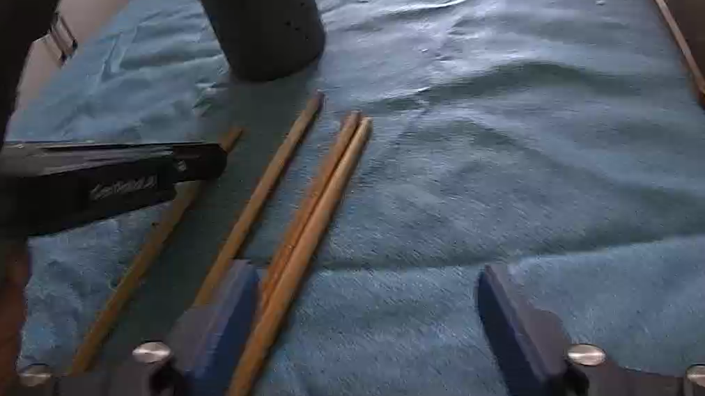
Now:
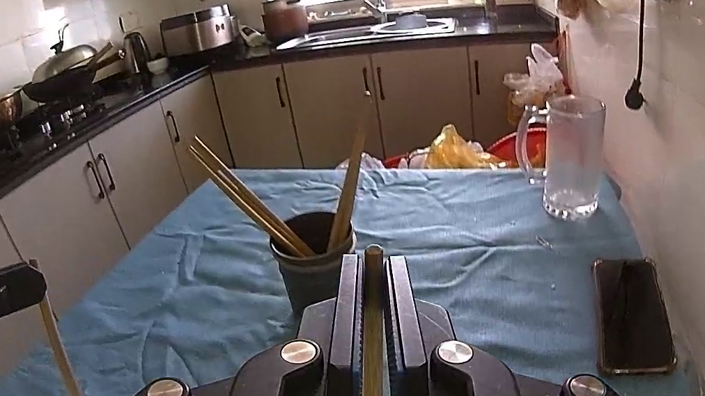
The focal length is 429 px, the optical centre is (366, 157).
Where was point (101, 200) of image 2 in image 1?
[64, 62]
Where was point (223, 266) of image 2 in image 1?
[155, 46]
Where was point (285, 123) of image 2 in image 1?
out of view
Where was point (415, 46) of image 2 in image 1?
out of view
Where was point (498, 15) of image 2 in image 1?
out of view
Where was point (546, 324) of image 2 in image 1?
[605, 42]
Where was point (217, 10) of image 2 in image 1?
out of view
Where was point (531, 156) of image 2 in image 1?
out of view
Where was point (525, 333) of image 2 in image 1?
[577, 52]
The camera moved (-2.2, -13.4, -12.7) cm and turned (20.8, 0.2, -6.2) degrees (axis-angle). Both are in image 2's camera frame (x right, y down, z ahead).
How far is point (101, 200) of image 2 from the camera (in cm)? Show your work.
In image 1: (64, 62)
Lens distortion: too large to triangulate
Depth by eye ≈ 117.2 cm
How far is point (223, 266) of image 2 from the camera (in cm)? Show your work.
In image 1: (155, 46)
Lens distortion: too large to triangulate
Depth by eye ≈ 52.9 cm
